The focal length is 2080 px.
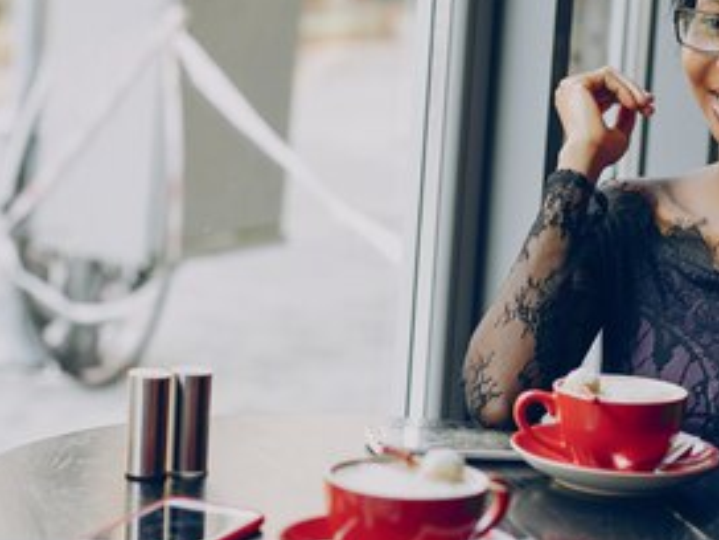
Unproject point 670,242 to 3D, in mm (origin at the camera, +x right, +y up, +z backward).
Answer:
(339, 30, -2263)

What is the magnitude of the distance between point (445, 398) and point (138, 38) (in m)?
3.06

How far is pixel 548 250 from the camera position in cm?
219

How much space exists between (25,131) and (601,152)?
338 centimetres

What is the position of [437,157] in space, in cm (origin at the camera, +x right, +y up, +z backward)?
(9, 13, -248)

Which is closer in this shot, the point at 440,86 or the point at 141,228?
the point at 440,86

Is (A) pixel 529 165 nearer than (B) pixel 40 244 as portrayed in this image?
Yes

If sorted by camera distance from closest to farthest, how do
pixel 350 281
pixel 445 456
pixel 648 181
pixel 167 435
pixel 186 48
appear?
1. pixel 445 456
2. pixel 167 435
3. pixel 648 181
4. pixel 186 48
5. pixel 350 281

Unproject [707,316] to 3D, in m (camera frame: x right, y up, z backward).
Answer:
(0.37, -0.05, -2.21)

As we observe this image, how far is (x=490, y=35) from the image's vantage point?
2470 mm

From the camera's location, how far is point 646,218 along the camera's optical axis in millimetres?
2286

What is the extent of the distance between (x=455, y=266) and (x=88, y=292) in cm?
322

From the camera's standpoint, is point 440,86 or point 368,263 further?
point 368,263

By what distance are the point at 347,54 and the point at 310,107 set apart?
9.94ft

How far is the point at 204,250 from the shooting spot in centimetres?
567

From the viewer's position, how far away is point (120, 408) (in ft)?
17.4

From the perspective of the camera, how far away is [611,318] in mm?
2281

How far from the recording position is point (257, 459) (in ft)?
6.13

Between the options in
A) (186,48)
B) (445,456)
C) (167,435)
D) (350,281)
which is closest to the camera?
(445,456)

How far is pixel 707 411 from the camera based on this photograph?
7.14ft

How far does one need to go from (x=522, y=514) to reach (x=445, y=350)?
0.76 m

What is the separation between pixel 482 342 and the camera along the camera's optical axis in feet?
7.22

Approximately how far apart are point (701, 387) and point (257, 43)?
364 cm
